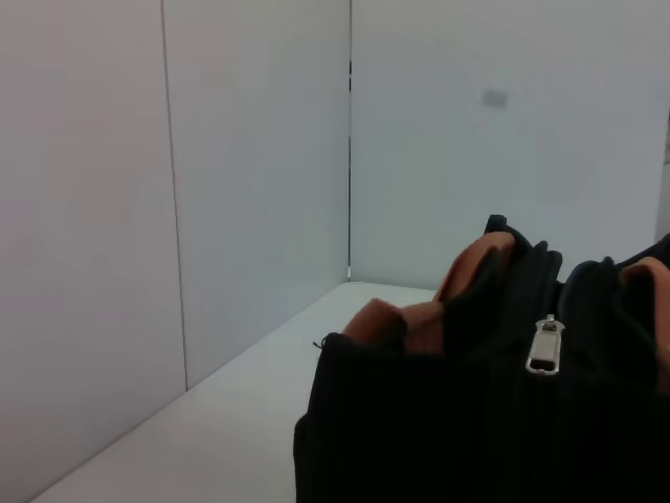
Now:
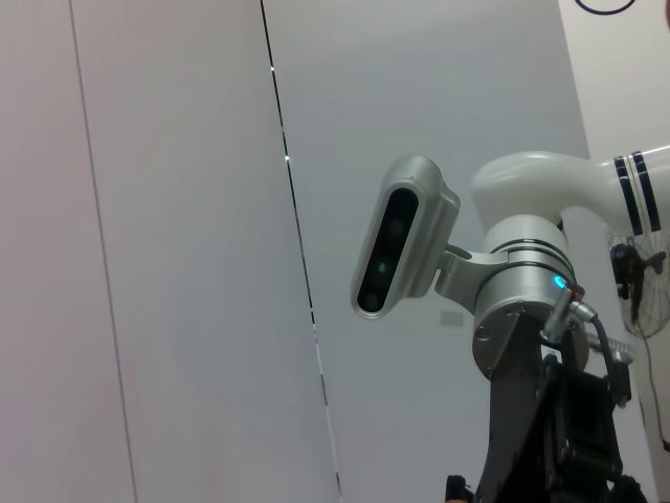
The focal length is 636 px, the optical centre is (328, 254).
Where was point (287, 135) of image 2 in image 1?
out of view
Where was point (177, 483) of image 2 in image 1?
[209, 202]
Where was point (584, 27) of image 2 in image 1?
out of view
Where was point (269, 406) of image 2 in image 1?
[296, 152]
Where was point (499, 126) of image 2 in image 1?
out of view
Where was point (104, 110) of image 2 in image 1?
out of view
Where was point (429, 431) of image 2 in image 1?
[443, 203]
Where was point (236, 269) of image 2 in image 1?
[281, 0]
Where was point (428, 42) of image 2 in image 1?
out of view
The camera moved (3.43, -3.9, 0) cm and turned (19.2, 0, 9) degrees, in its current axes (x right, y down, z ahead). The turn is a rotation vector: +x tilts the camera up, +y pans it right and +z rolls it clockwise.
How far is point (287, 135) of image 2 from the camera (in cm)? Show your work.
Same point in image 1: out of view, so can't triangulate
Depth by eye ≈ 94.7 cm
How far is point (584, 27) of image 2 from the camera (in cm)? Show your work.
Same point in image 1: out of view, so can't triangulate
Depth by eye ≈ 233.7 cm
